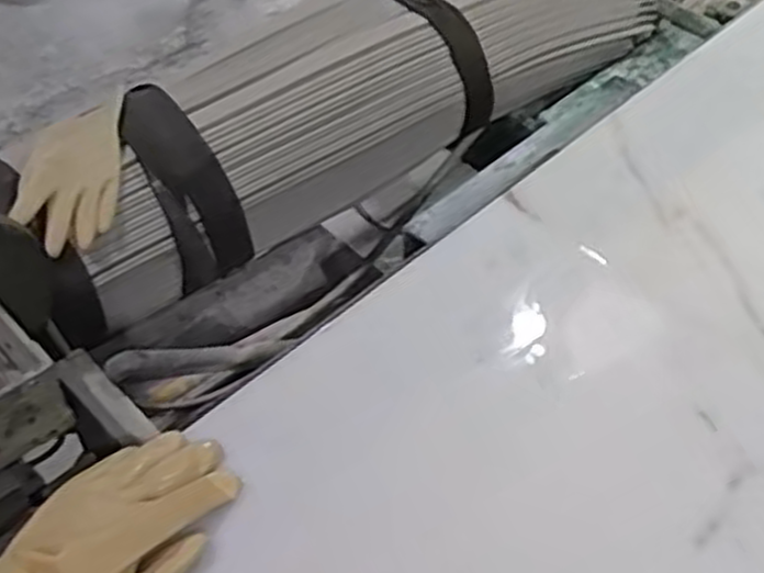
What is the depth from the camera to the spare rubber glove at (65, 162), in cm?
96.6
